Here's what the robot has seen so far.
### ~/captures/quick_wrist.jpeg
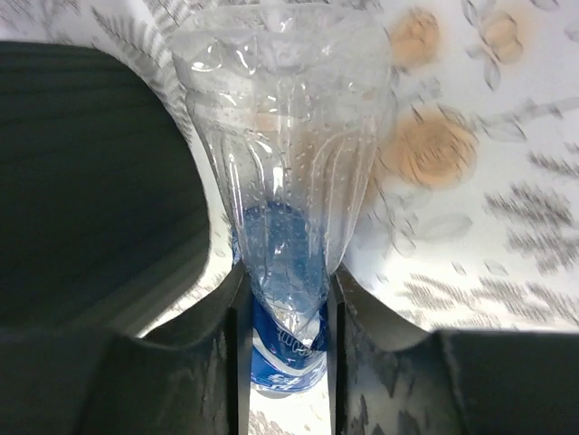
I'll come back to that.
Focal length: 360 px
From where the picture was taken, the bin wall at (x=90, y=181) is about 15.1 cm away.
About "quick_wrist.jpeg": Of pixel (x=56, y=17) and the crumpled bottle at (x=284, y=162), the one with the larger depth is pixel (x=56, y=17).
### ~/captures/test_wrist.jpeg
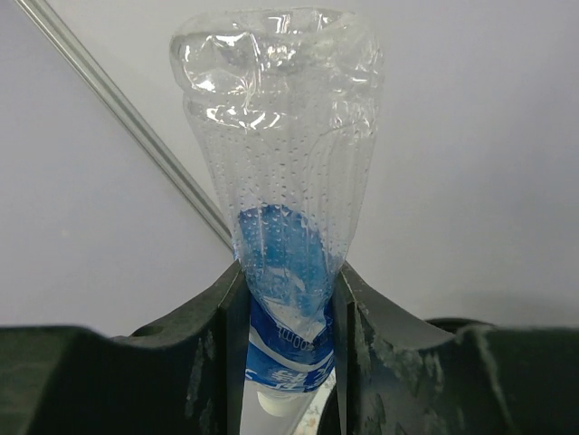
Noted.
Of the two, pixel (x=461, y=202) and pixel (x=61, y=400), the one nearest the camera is pixel (x=61, y=400).
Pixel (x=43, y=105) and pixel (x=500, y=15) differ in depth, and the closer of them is pixel (x=500, y=15).
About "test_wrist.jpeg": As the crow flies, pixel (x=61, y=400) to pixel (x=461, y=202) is 40.4 cm.
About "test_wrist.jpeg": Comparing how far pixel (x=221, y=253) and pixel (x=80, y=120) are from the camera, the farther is pixel (x=221, y=253).
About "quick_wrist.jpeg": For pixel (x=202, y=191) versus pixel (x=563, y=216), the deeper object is pixel (x=202, y=191).
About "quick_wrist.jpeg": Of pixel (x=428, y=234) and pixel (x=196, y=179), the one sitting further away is pixel (x=196, y=179).
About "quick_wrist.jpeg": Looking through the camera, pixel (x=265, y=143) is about 12.6 cm away.
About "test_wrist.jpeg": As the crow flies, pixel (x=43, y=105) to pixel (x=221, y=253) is 40.3 cm.
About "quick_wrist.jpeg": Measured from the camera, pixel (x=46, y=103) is 14.9 cm away.
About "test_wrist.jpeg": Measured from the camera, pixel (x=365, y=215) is 48.0 cm away.
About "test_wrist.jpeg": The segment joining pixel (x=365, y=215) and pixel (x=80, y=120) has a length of 51.0 cm.
